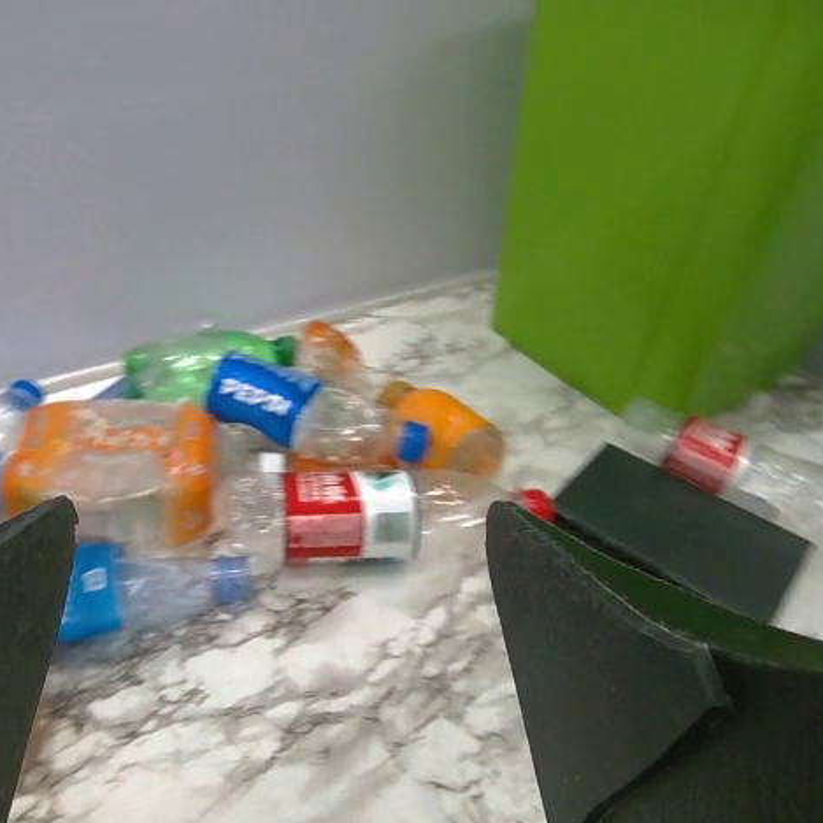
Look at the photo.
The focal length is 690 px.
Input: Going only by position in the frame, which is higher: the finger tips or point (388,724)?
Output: the finger tips
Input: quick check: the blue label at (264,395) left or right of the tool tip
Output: left
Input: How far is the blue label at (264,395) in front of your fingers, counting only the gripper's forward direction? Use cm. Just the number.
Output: 26.9
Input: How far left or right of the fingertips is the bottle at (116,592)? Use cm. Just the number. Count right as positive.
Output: -11.1
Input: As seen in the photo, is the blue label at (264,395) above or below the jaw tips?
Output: above
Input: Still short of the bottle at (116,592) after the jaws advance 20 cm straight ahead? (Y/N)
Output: N
